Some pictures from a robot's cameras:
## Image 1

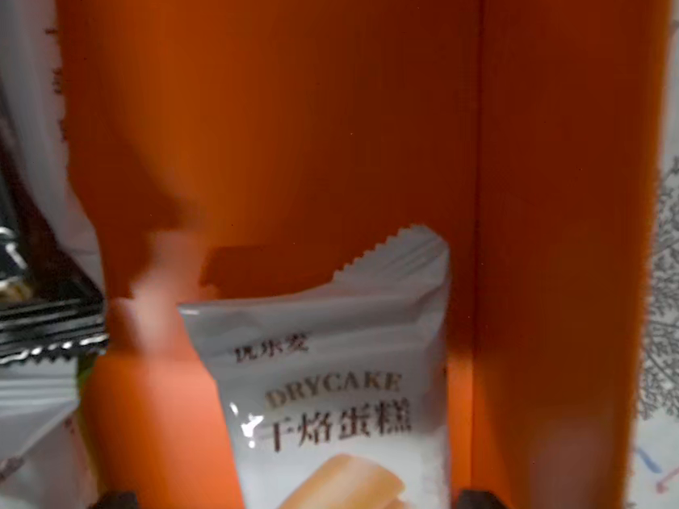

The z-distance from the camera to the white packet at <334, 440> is 111 mm.
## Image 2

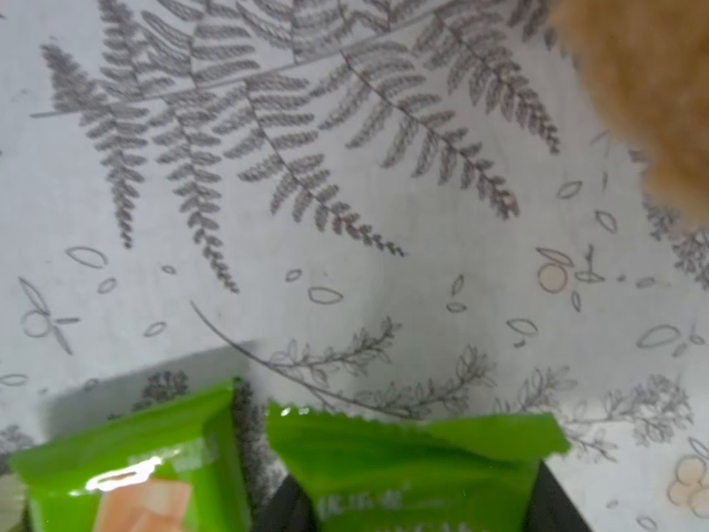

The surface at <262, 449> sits 121 mm from the camera.
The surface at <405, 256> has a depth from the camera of 111 mm.
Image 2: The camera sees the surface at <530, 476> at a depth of 73 mm.
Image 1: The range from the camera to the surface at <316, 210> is 115 mm.
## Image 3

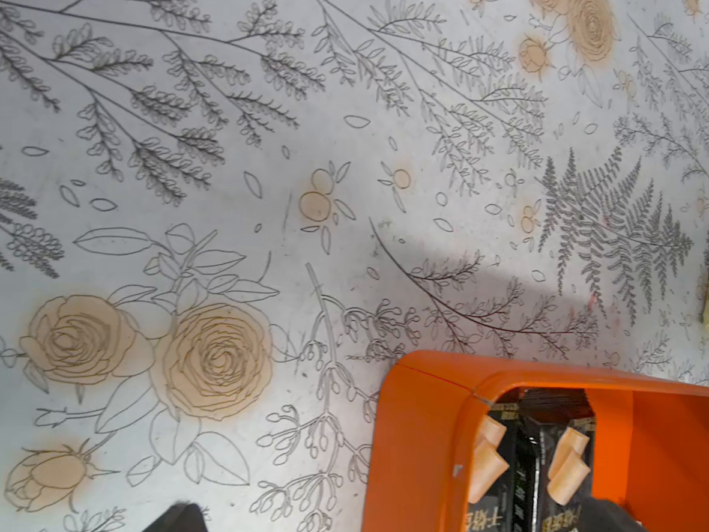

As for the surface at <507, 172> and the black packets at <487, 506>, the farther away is the surface at <507, 172>.
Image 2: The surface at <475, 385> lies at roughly 113 mm from the camera.
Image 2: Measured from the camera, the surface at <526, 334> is 110 mm away.
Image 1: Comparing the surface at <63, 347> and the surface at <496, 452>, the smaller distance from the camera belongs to the surface at <63, 347>.
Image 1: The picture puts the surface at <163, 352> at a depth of 122 mm.
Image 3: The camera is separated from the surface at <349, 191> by 170 mm.
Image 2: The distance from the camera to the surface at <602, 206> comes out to 103 mm.
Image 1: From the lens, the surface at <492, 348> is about 116 mm away.
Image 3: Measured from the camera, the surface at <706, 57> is 288 mm away.
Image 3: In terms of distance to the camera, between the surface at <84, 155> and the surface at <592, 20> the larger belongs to the surface at <592, 20>.
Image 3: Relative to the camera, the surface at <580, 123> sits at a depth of 229 mm.
